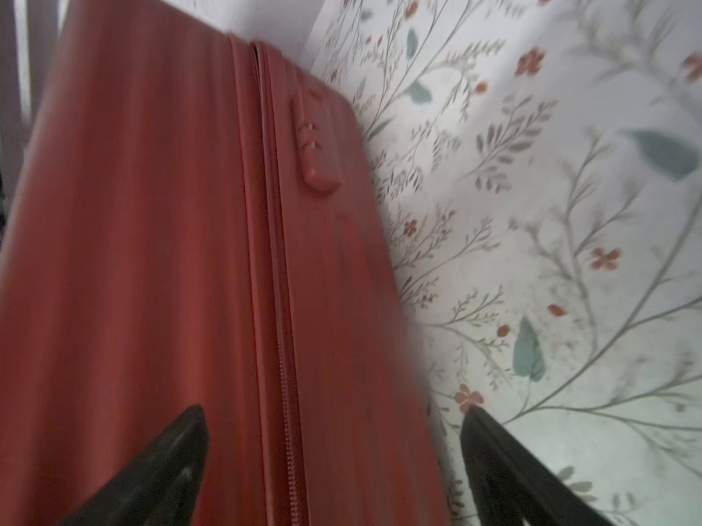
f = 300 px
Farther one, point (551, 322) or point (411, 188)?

point (411, 188)

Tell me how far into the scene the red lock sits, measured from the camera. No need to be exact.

194 millimetres

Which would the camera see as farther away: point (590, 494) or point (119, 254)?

point (590, 494)

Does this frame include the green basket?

no

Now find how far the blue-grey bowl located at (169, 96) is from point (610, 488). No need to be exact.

not visible

